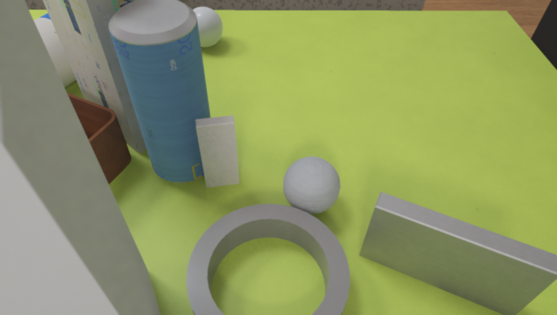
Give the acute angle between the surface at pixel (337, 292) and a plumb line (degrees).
90
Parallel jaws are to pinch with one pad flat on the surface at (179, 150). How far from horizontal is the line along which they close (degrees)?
0
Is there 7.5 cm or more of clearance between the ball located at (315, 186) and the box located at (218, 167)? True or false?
false
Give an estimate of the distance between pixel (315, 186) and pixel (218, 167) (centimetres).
7.8
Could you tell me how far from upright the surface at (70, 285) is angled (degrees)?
0
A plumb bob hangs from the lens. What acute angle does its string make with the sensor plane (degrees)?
47
